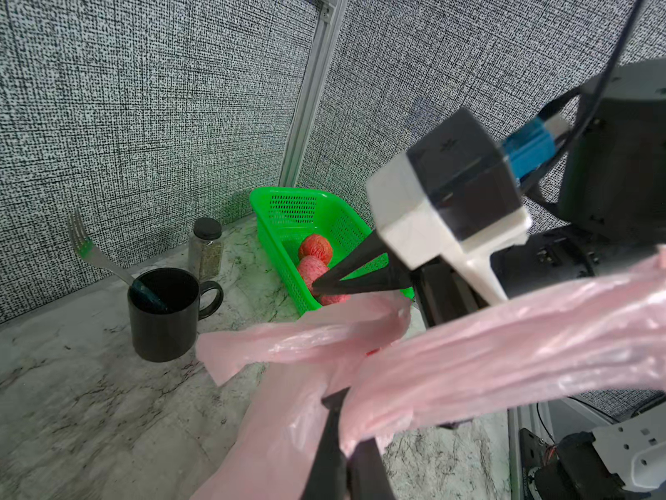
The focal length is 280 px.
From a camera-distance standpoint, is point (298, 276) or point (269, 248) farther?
point (269, 248)

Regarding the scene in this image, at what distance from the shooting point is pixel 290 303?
21.64 inches

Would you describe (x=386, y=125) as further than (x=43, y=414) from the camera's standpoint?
Yes

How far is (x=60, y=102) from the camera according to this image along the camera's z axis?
0.34 metres

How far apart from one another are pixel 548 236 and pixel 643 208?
0.130 ft

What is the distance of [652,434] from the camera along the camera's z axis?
1.023ft

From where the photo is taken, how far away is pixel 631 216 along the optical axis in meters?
0.12

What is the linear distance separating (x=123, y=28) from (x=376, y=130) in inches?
18.57

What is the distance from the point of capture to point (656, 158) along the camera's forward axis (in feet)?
0.35

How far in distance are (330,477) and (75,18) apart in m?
0.47

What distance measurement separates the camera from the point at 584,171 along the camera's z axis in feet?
0.41

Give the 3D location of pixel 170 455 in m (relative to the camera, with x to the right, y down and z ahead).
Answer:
(-0.187, 0.221, 0.323)

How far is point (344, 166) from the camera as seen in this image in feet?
2.39

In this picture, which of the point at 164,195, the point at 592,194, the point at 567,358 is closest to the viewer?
the point at 567,358

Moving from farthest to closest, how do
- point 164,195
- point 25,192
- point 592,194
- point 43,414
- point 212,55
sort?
point 164,195
point 212,55
point 25,192
point 43,414
point 592,194

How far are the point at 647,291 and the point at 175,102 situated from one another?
546 mm

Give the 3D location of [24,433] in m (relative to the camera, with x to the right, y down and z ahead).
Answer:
(-0.320, 0.177, 0.297)

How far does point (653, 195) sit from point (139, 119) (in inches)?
21.17

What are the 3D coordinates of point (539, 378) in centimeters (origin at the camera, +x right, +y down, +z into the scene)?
(4.8, 2.8, 6.2)

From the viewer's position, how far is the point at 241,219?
723 mm

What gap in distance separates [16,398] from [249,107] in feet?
1.73

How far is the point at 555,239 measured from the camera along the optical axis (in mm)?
150

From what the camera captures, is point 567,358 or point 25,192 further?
point 25,192
